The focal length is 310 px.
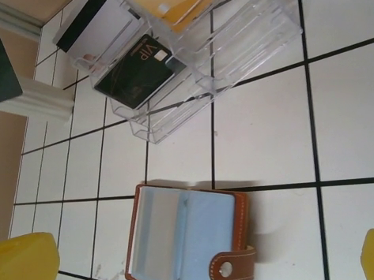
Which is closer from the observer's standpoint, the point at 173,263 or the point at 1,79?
the point at 1,79

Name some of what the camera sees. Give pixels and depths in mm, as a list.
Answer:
- black card (135, 70): 312 mm

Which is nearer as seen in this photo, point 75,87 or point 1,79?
point 1,79

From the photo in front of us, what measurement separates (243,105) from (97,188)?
24.7 cm

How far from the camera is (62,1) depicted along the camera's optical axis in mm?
692

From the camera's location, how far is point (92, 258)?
0.410 metres

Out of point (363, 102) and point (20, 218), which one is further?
point (20, 218)

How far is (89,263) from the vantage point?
0.411 metres

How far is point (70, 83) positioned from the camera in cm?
55.7

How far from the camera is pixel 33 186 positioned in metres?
0.581

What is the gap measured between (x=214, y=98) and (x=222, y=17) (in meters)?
0.090

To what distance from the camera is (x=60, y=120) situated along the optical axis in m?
0.533

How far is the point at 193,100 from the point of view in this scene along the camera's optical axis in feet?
1.088

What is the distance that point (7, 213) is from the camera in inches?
25.61

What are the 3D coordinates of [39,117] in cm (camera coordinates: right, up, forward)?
(-23.6, 3.7, 51.1)

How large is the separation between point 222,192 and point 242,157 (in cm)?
3.5

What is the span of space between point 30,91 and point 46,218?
0.680 feet

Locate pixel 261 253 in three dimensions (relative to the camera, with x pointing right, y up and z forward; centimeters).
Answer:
(5.9, -9.0, 24.8)
